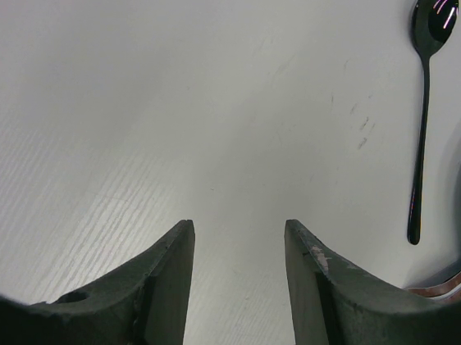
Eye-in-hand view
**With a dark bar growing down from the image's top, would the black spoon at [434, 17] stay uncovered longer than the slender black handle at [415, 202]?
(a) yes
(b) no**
b

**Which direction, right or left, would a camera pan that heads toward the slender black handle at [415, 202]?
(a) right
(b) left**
a

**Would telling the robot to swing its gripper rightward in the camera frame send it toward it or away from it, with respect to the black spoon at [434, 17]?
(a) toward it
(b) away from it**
a

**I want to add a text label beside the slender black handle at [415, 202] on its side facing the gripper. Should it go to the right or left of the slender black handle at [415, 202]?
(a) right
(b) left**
b

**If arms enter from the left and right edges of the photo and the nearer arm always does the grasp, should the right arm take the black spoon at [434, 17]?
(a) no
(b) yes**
b

